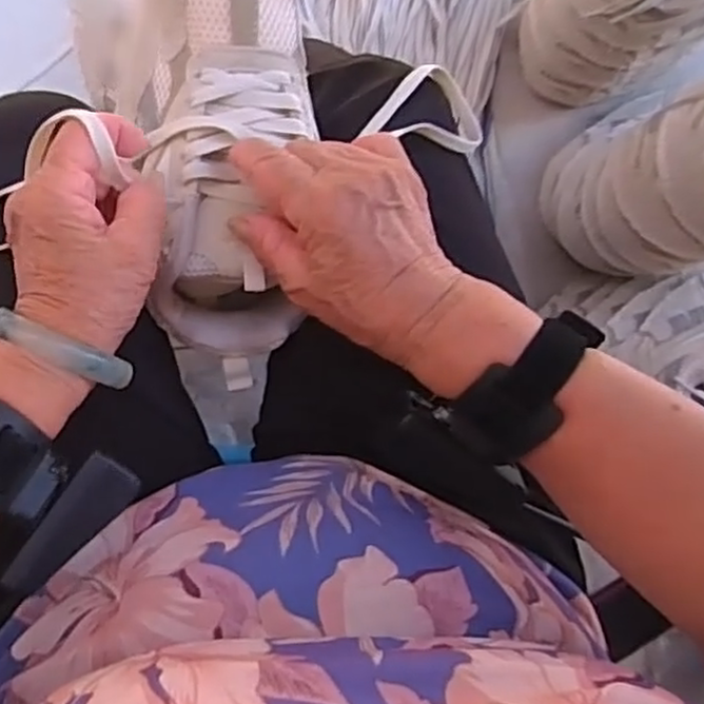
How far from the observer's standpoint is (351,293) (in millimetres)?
321

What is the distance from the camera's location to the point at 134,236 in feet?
1.009

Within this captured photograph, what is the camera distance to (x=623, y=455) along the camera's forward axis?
0.970 ft

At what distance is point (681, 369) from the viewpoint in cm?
63.8

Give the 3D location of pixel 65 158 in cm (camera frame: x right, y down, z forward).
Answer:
(-12.4, -8.3, 29.7)

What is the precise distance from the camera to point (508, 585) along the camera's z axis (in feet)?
1.088

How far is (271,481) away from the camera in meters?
0.365

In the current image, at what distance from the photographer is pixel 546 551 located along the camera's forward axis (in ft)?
1.304

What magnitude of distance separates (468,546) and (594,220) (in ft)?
1.494

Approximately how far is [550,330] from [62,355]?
0.206m

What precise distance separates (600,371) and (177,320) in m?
0.224

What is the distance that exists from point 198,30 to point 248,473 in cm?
22.8

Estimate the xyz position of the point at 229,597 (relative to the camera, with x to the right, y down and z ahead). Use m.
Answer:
(-0.051, 0.099, 0.287)

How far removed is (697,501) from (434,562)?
0.103m

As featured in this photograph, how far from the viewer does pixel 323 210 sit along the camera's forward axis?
0.311 meters

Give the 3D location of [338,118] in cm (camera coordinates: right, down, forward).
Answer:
(-1.1, -13.4, 42.2)

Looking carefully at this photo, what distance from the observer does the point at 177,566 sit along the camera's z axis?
30.1 centimetres
